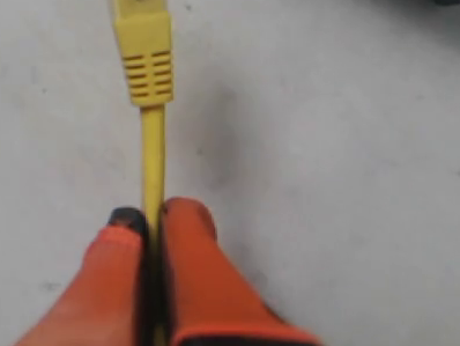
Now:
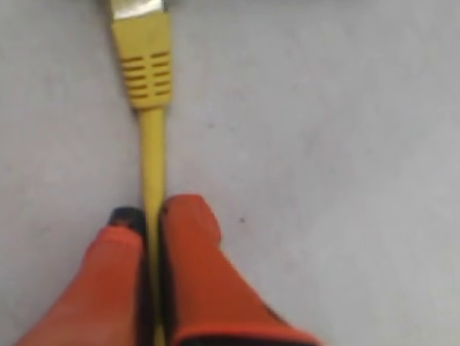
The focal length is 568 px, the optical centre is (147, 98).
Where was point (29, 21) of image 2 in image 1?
[265, 36]
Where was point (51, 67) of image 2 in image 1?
[285, 67]
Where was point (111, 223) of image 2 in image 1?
on the gripper
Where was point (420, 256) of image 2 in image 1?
out of view
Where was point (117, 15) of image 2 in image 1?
moved
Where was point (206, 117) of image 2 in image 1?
[416, 89]
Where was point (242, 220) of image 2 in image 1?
out of view
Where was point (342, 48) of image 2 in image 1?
out of view
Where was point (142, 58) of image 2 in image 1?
moved
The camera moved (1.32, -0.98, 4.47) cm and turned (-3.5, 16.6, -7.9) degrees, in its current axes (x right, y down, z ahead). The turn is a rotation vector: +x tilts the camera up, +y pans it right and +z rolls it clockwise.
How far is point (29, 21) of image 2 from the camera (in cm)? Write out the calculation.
In image 1: (265, 36)
Lens distortion: small
Corrected for the turn = (265, 36) rotated by (3.5, -16.6, 7.9) degrees = (109, 7)
Shift in x = 109 - 29 = 80 px
Pixels from centre = 109 - 147 = -38 px
Depth = (focal length * move right - pixels from centre * move ahead) / shift = (568 * 1.32 - (-38) * 4.47) / 80 = (749.76 - (-169.86)) / 80 = 919.62 / 80 = 11.5 cm
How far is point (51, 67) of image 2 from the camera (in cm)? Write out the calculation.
In image 1: (285, 67)
Lens distortion: small
Corrected for the turn = (285, 67) rotated by (3.5, -16.6, 7.9) degrees = (124, 41)
Shift in x = 124 - 51 = 73 px
Pixels from centre = 124 - 147 = -23 px
Depth = (focal length * move right - pixels from centre * move ahead) / shift = (568 * 1.32 - (-23) * 4.47) / 73 = (749.76 - (-102.81)) / 73 = 852.57 / 73 = 11.7 cm
